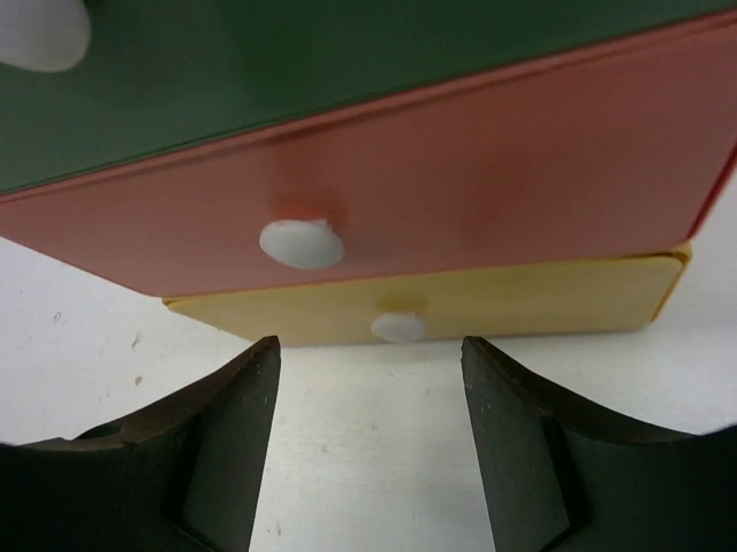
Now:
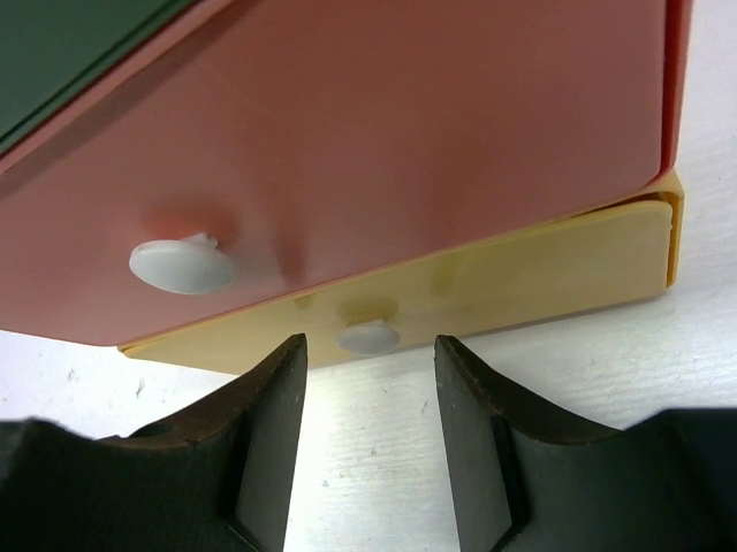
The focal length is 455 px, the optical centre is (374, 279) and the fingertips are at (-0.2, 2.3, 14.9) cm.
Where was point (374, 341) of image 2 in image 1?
[403, 330]
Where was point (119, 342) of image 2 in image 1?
[168, 294]
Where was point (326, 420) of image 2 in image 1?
[329, 394]
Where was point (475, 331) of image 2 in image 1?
[484, 334]
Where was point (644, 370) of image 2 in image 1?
[619, 387]
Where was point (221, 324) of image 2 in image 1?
[272, 295]
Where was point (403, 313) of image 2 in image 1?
[432, 311]
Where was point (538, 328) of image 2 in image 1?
[536, 339]
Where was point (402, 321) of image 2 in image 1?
[429, 317]
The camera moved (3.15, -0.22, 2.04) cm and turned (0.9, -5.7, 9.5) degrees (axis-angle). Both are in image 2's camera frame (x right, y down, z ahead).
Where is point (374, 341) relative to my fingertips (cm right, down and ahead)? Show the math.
In image 1: (403, 330)
Lens distortion: small
With the camera's turn undone = (403, 330) rotated by (-0.9, 5.7, -9.5) degrees = (458, 329)
Shift in x = 458 - 374 = 84 px
Pixels from centre = 458 - 374 = 84 px
Depth = (focal length * move right - pixels from centre * move ahead) / shift = (455 * 3.15 - 84 * 2.04) / 84 = (1433.25 - 171.36) / 84 = 1261.89 / 84 = 15.0 cm
Right of the camera = (x - centre x) * depth / focal length = (374 - 374) * 15.0 / 455 = 0.0 cm
Down from the camera = (y - centre y) * depth / focal length = (341 - 279) * 15.0 / 455 = 2.0 cm
From the fingertips = (right, down, depth) - fingertips = (0.0, 2.0, 15.0) - (-0.2, 2.3, 14.9) = (0.2, -0.3, 0.1) cm
Between the fingers? yes
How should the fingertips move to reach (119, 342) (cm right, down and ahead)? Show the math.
In image 1: (168, 294)
Lens distortion: small
With the camera's turn undone = (168, 294) rotated by (-0.9, 5.7, -9.5) degrees = (226, 329)
Shift in x = 226 - 119 = 107 px
Pixels from centre = 226 - 374 = -148 px
Depth = (focal length * move right - pixels from centre * move ahead) / shift = (455 * 3.15 - (-148) * 2.04) / 107 = (1433.25 - (-301.92)) / 107 = 1735.17 / 107 = 16.2 cm
Right of the camera = (x - centre x) * depth / focal length = (119 - 374) * 16.2 / 455 = -9.1 cm
Down from the camera = (y - centre y) * depth / focal length = (342 - 279) * 16.2 / 455 = 2.2 cm
From the fingertips = (right, down, depth) - fingertips = (-9.1, 2.2, 16.2) - (-0.2, 2.3, 14.9) = (-8.9, -0.1, 1.3) cm
Between the fingers? no
